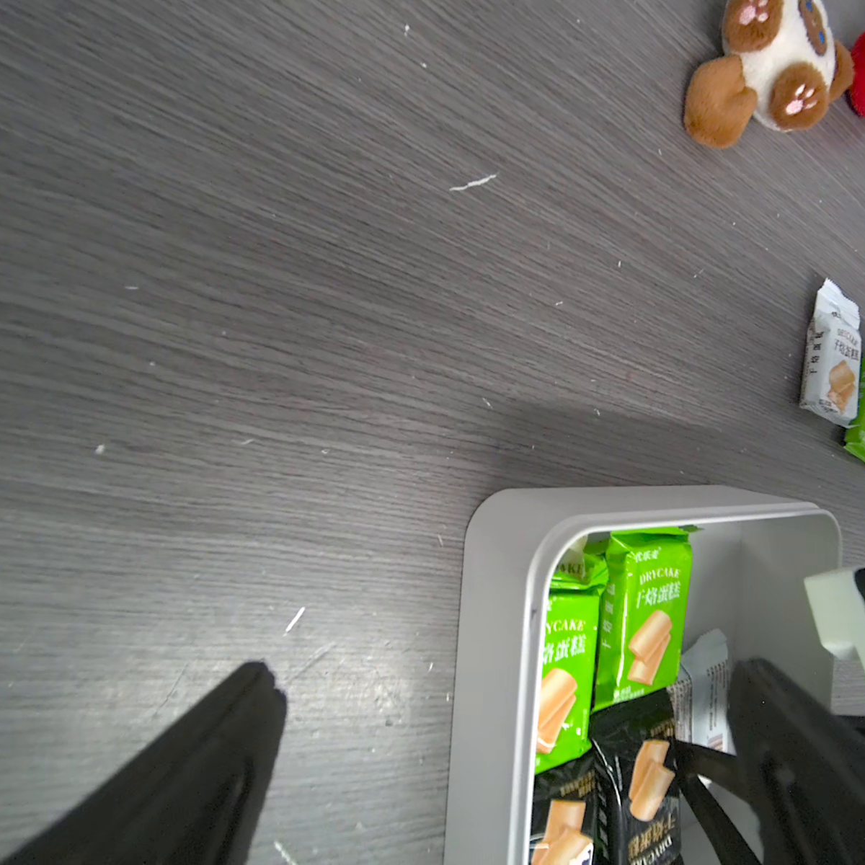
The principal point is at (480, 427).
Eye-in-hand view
Describe the plush toy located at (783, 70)'s position with the gripper's fingertips as the reference point: three values x, y, z in centimeters, camera axes x right, y down, z forward.
[15.3, -22.1, 15.5]
